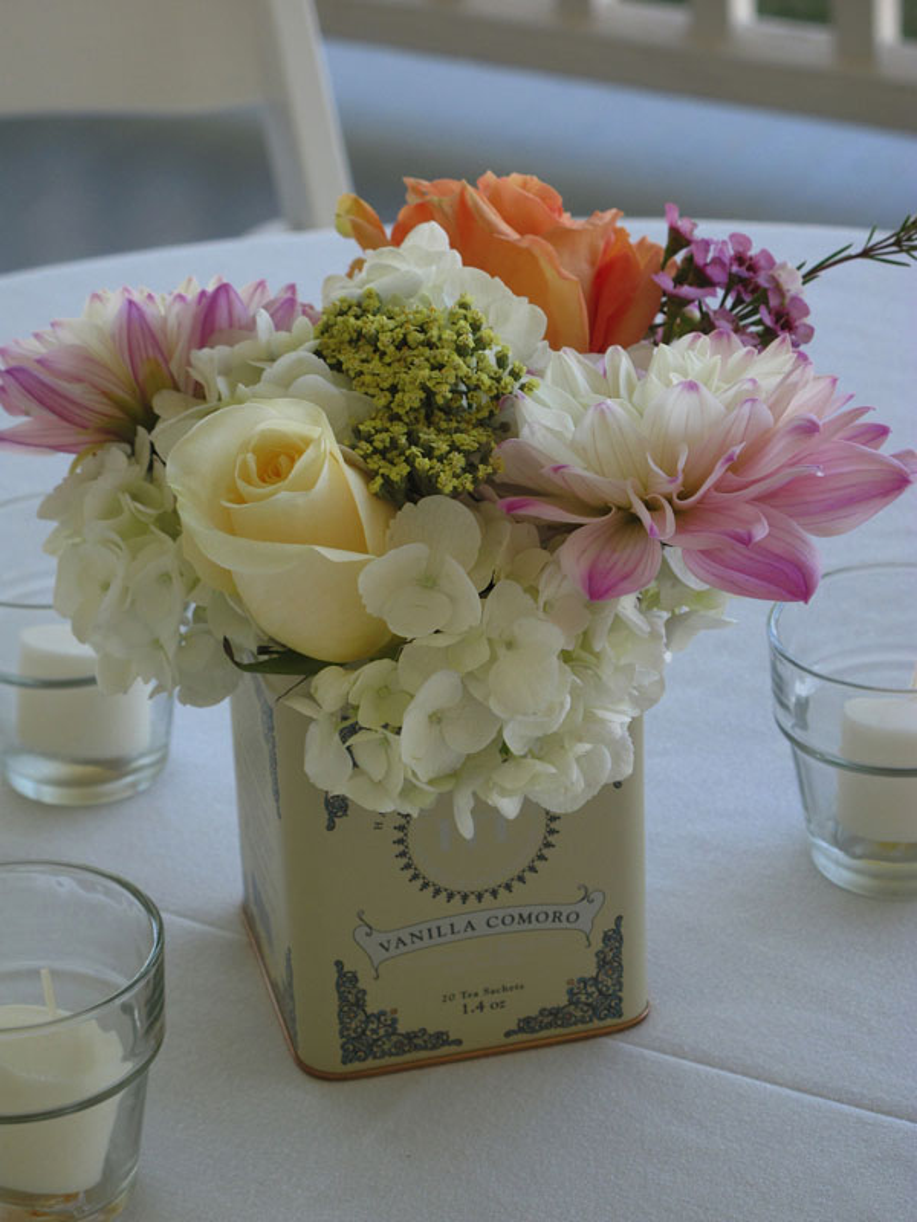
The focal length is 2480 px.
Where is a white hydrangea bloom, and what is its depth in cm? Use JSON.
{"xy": [138, 579], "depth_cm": 54.0}
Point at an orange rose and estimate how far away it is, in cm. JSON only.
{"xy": [534, 252], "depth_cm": 55.0}
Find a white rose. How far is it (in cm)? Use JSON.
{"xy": [283, 524], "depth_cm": 49.6}
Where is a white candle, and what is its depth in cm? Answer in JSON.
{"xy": [75, 704], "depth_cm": 68.5}
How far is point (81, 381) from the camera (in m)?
0.563
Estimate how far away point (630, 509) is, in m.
0.504
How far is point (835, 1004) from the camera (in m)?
0.605
